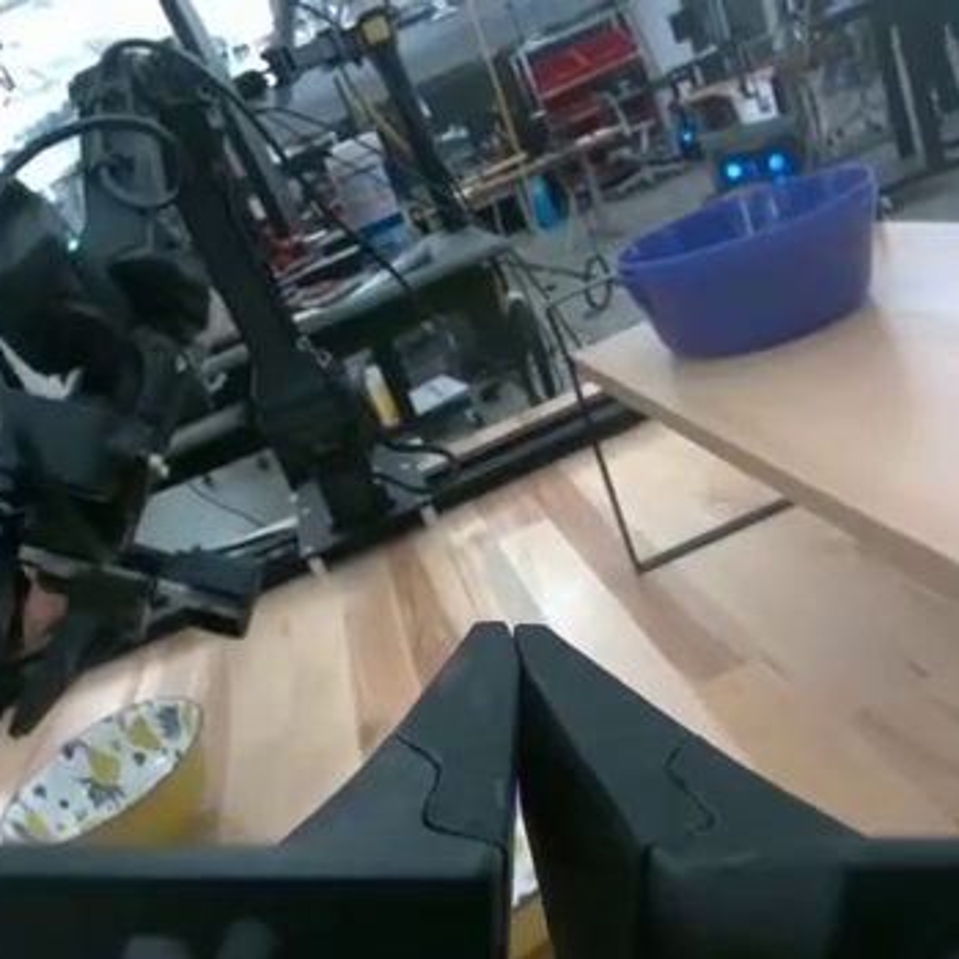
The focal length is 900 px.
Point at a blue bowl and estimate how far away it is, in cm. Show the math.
Location: (746, 273)
Endpoints: (644, 307), (871, 231)
Span in pixels = √((871 - 644)² + (307 - 231)²) = 239 px
Real span ≈ 9.8 cm
Depth = focal length × real span / span in pixels = 900 × 9.8 / 239 = 36.9 cm
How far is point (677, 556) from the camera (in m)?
0.560
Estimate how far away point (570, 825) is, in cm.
7.7
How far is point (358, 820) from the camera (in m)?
0.061
